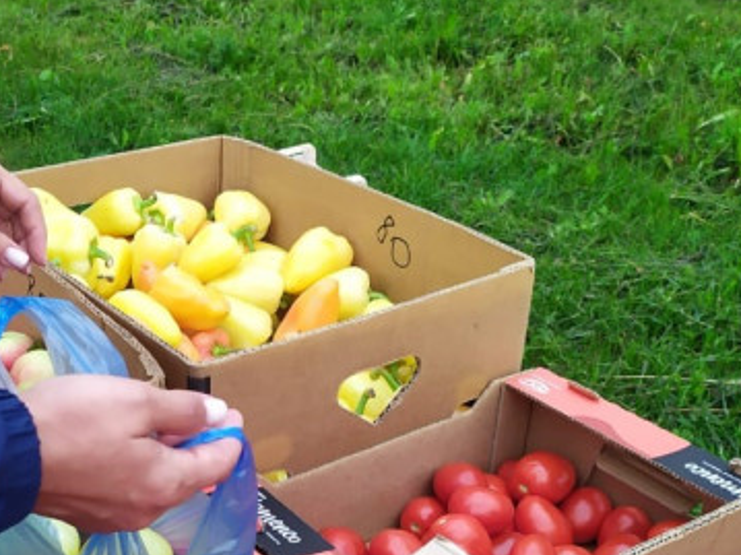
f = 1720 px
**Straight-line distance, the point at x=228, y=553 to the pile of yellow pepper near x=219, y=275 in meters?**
0.63 m.

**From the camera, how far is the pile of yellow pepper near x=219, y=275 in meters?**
1.49 m.

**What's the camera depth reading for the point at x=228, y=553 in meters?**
0.89 m.

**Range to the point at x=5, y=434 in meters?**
0.68 m.

